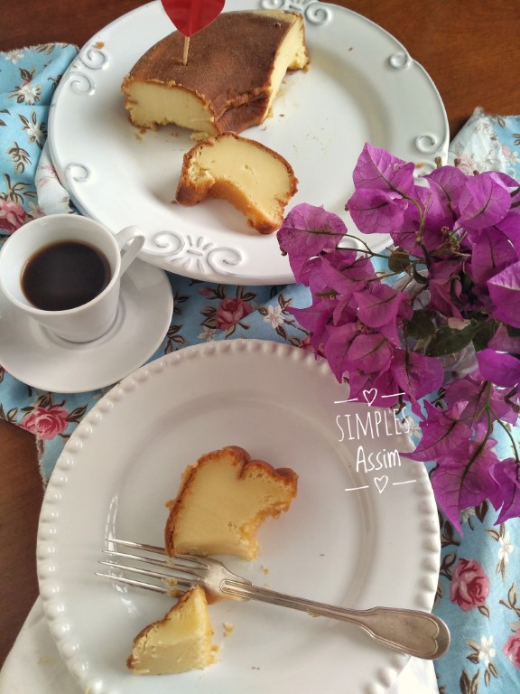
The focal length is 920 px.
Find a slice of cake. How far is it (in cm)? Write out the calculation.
Location: (217, 73)
Edges: (128, 109), (303, 37)
Apparent size = √((303 − 128)² + (109 − 37)²) = 189 px
Real size ≈ 13.9 cm
Distance from the camera = focal length × real size / apparent size = 920 × 13.9 / 189 = 67.7 cm
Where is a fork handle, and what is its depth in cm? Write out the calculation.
Location: (372, 621)
Edges: (220, 585), (448, 642)
Apparent size = √((448 − 220)² + (642 − 585)²) = 235 px
Real size ≈ 12.0 cm
Distance from the camera = focal length × real size / apparent size = 920 × 12.0 / 235 = 47.0 cm
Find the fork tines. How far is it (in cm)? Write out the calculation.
Location: (166, 577)
Edges: (99, 561), (201, 579)
Apparent size = √((201 − 99)² + (579 − 561)²) = 104 px
Real size ≈ 5.6 cm
Distance from the camera = focal length × real size / apparent size = 920 × 5.6 / 104 = 49.5 cm
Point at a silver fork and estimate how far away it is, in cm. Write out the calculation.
Location: (234, 586)
Edges: (104, 551), (448, 641)
Apparent size = √((448 − 104)² + (641 − 551)²) = 356 px
Real size ≈ 18.4 cm
Distance from the camera = focal length × real size / apparent size = 920 × 18.4 / 356 = 47.6 cm
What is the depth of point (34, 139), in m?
0.66
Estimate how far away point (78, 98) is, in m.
0.68
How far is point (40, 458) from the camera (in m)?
0.55
